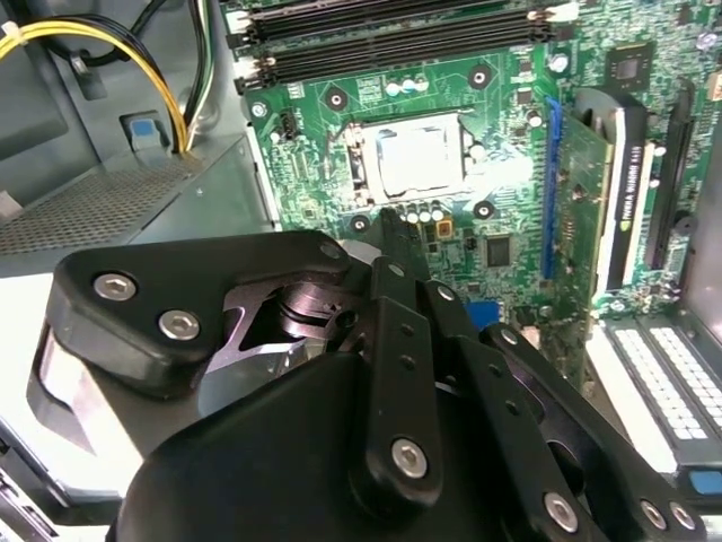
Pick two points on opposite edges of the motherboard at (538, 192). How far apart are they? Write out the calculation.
True span ≈ 25.1 cm
Edges: (267, 192), (698, 192)
Span in the image = 698 - 267 = 431 px
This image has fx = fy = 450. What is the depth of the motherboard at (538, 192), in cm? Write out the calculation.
Depth = focal length · true span / span in the image = 450 · 25.1 / 431 = 26.2 cm
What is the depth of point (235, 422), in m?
0.064
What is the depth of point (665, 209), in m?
0.245
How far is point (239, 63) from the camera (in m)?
0.218
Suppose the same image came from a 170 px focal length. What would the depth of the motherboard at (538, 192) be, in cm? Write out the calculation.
Depth = focal length · true span / span in the image = 170 · 25.1 / 431 = 9.9 cm
